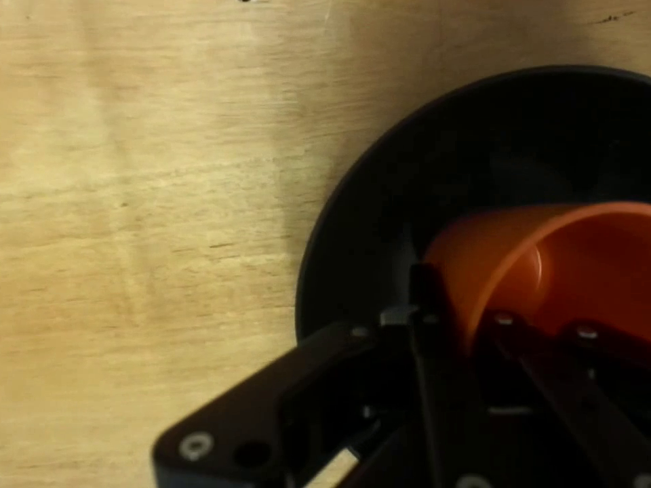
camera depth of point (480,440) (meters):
0.076
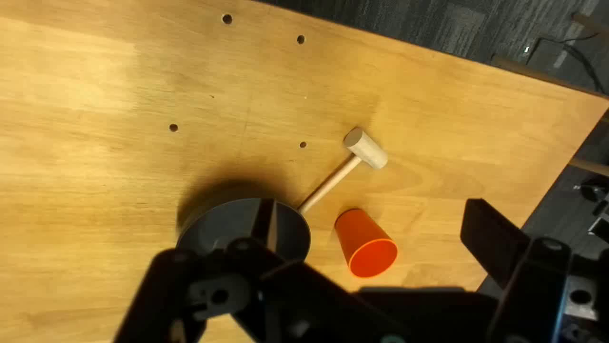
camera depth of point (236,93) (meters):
0.400
